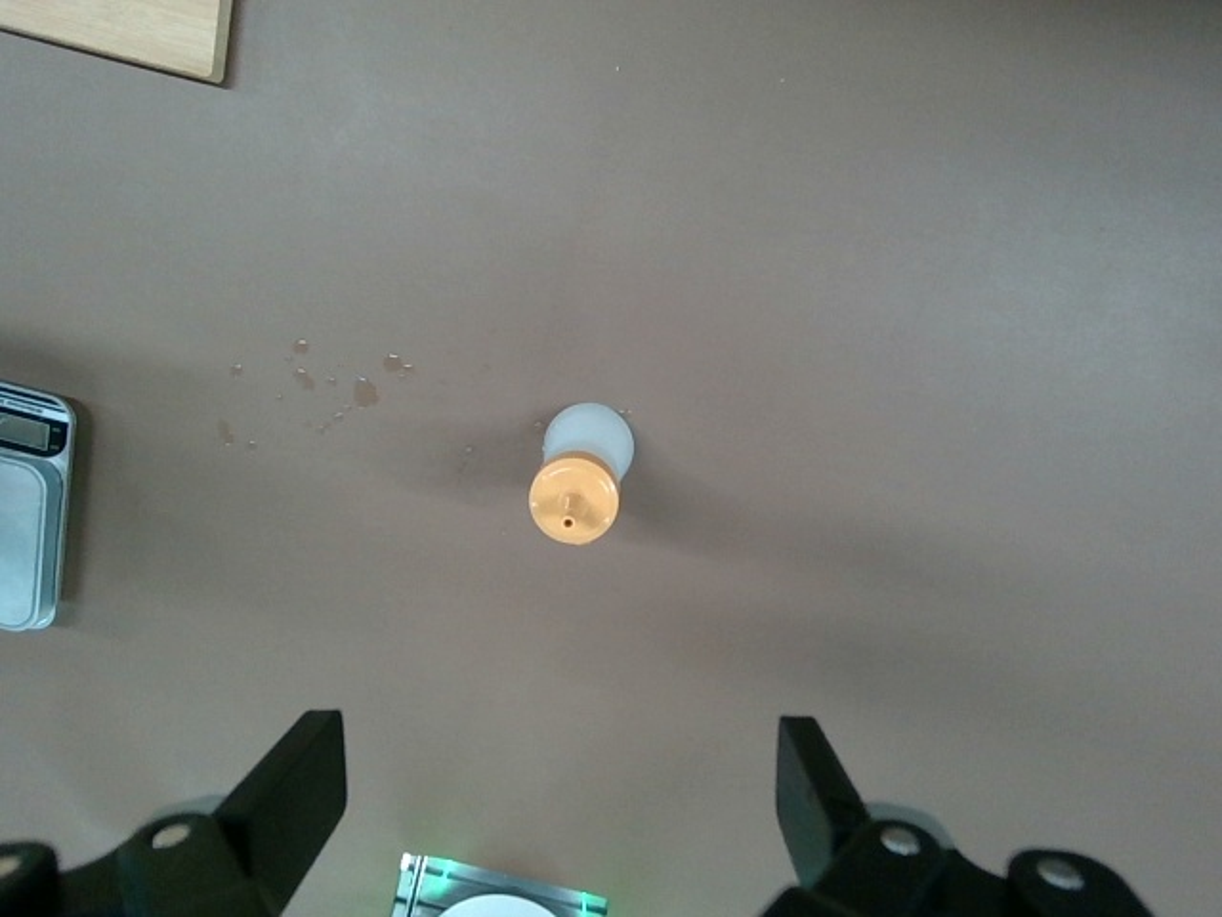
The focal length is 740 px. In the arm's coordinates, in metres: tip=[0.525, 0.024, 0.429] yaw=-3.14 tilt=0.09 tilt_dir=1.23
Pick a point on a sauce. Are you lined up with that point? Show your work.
Sauce: at (575, 484)
Spot straight below the gripper: (607, 467)
Gap right in the image ≈ -0.018 m
Gap up in the image ≈ -0.007 m
Image right, in the arm's axes = (cos(yaw), sin(yaw)) = (cos(-3.14), sin(-3.14)) = (-1.000, -0.002)
Image up, in the arm's axes = (-sin(yaw), cos(yaw)) = (0.002, -1.000)
Move = gap right * image right + gap up * image up = -0.018 * (-1.000, -0.002) + (-0.007) * (0.002, -1.000) = (0.018, 0.007) m
New position = tip + move = (0.525, 0.024) + (0.018, 0.007) = (0.543, 0.031) m
Length of the move = sqrt(0.018^2 + 0.007^2) = 0.019 m
Lined up (within 0.02 m)? 0.019 < 0.02, so yes
